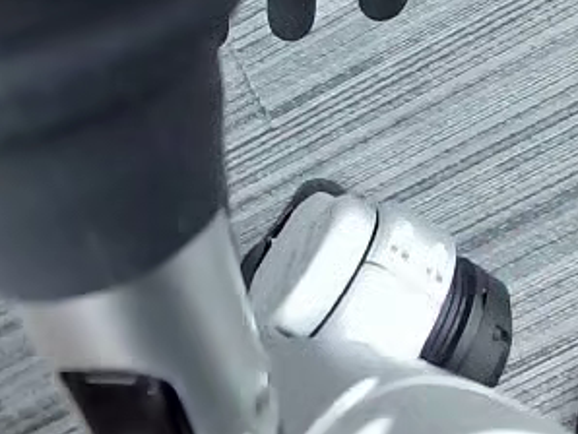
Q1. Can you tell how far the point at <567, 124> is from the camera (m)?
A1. 0.589 metres

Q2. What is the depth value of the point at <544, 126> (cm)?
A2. 58.9 centimetres

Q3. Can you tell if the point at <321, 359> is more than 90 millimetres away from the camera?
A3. Yes

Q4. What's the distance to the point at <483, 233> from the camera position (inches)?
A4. 23.1 inches

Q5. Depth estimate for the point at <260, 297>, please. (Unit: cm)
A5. 28.6 centimetres

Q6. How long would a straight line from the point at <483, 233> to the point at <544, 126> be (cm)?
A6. 11.8 centimetres

